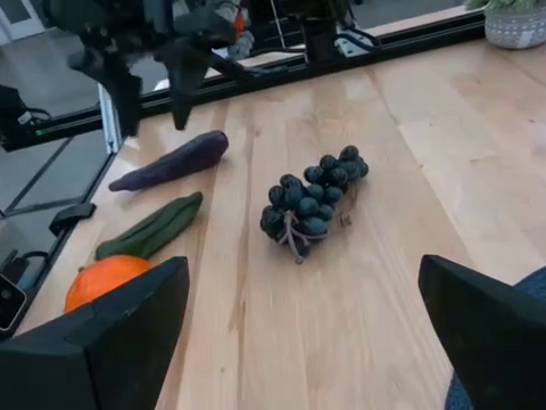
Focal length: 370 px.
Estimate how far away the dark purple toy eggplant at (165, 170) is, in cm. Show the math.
Actual size ≈ 14.3 cm
Opposite edges: (127, 190), (227, 140)
Size in the image = √((227 − 127)² + (190 − 140)²) = 112 px
Depth = focal length × actual size ÷ size in the image = 370 × 14.3 ÷ 112 = 47.2 cm
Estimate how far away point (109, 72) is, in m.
0.371
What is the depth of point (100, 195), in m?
0.501
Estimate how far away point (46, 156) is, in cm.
280.1
